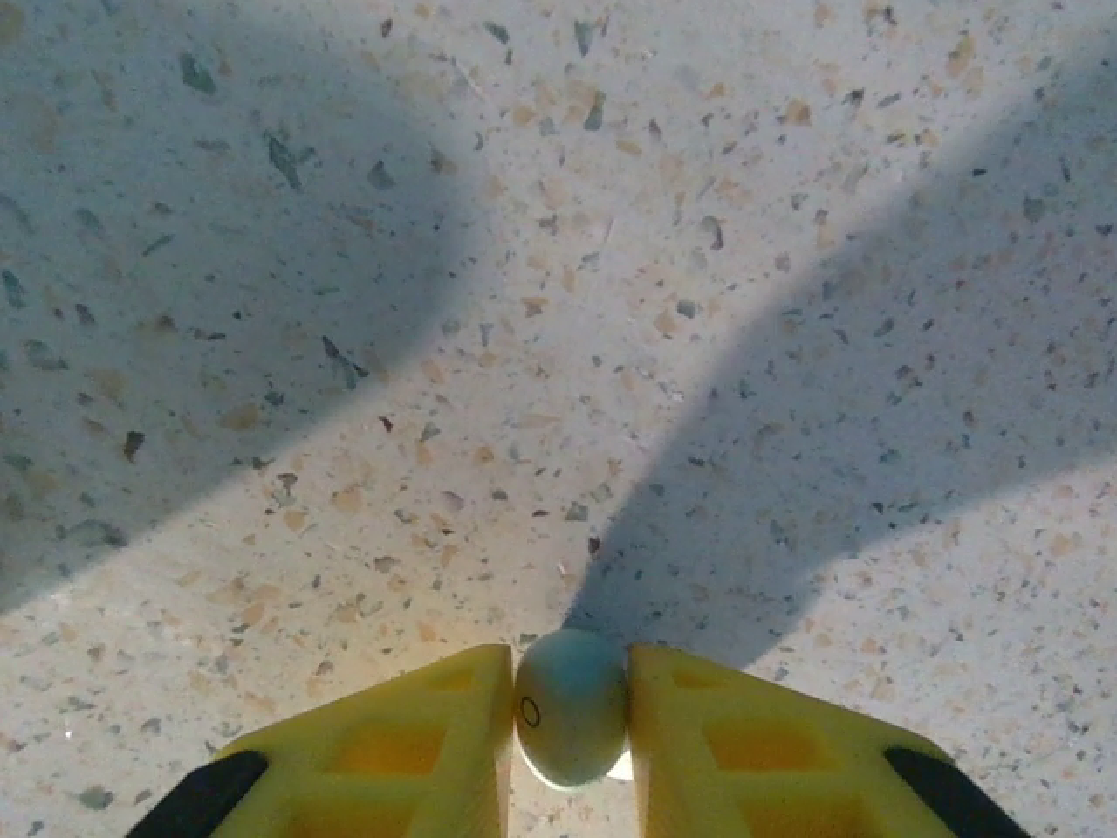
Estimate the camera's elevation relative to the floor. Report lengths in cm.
8.7
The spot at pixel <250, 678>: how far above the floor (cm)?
0.0
